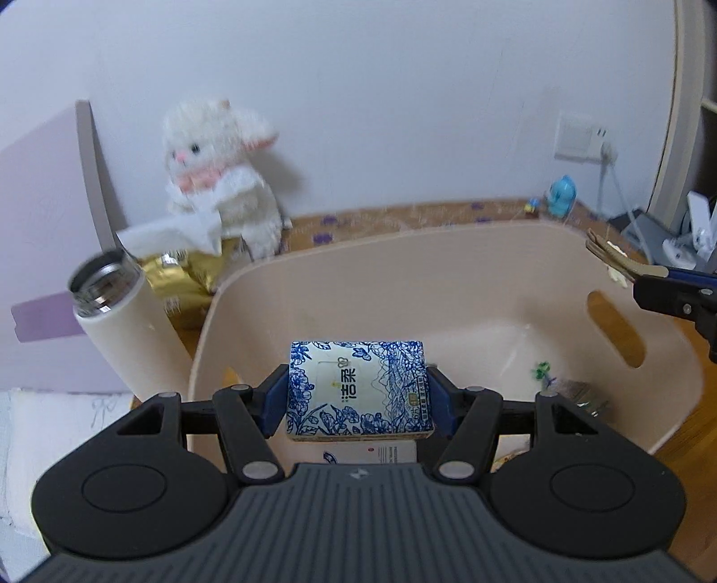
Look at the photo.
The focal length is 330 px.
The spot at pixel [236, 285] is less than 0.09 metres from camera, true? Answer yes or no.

No.

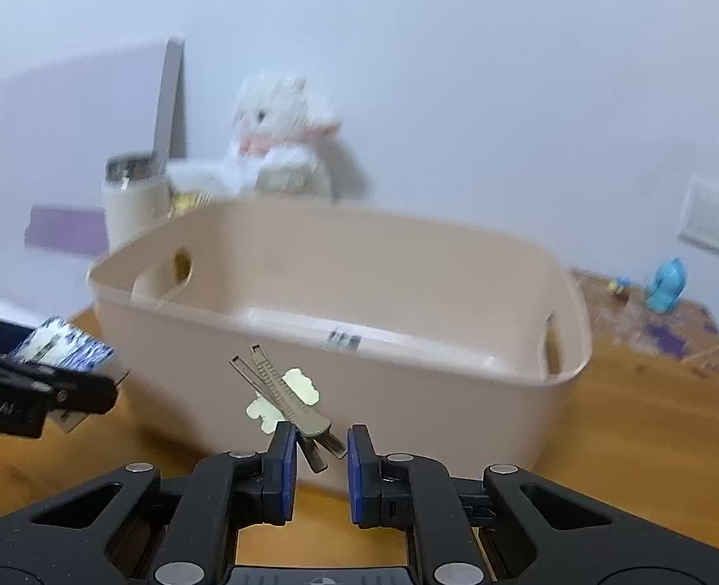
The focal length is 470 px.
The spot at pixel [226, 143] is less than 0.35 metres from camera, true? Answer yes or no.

No.

